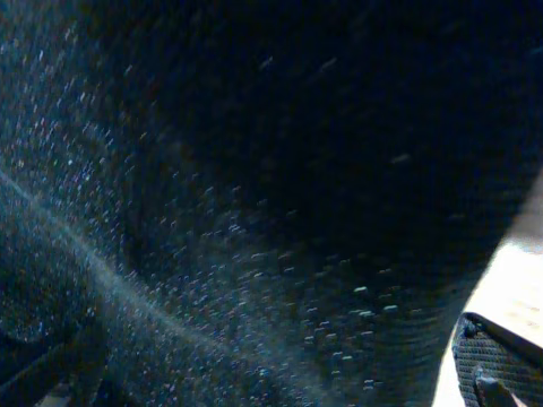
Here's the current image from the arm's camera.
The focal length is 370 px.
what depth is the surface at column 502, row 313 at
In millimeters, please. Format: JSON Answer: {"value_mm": 118}
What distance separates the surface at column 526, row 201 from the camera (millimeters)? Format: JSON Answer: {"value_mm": 98}
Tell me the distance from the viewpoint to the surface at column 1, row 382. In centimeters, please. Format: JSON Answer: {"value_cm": 6.5}
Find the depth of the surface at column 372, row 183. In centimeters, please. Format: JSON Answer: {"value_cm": 10.0}
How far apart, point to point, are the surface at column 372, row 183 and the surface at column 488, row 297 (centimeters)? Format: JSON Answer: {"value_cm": 5.9}
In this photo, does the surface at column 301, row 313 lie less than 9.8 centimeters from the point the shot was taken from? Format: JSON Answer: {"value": false}
